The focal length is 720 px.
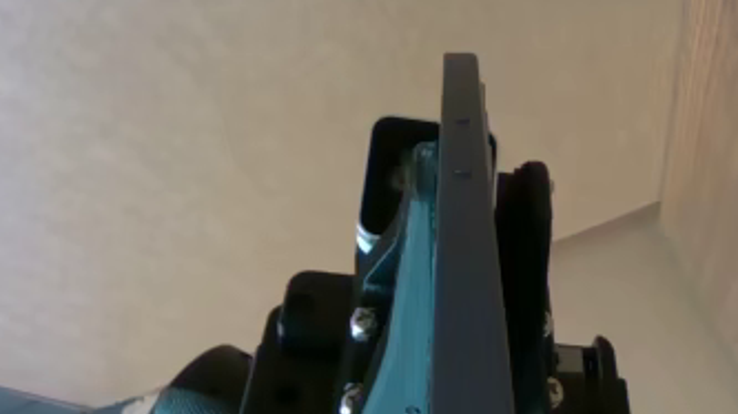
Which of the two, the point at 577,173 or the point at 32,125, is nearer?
the point at 32,125

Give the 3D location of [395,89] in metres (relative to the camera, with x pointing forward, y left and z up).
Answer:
(0.564, -0.023, 0.091)

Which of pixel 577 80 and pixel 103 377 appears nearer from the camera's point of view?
pixel 577 80

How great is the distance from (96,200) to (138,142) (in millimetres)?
74

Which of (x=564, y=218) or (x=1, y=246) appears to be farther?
(x=564, y=218)

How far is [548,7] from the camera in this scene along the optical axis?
0.521 m

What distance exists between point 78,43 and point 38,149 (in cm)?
10.5

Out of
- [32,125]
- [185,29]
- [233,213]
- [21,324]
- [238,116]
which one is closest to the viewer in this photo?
[185,29]

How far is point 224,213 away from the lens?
65.3 cm

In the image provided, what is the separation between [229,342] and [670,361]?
1.776 feet

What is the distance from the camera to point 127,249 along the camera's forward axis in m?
0.664

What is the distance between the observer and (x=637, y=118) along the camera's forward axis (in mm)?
685

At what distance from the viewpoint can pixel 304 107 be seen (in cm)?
55.7

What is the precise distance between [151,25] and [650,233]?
702mm

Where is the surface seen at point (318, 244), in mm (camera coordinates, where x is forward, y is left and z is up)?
(741, 47, -38)

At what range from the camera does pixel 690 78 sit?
598mm

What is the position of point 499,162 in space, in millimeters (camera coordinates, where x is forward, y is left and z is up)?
(695, -129, 43)

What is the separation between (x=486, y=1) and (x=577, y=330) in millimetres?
549

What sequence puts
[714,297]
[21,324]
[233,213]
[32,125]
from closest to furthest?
[32,125] < [233,213] < [21,324] < [714,297]

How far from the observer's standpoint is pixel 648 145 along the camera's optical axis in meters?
0.742

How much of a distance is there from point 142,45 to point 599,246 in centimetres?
67.2

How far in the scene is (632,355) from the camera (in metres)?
0.880

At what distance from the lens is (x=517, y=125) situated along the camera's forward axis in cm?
64.6
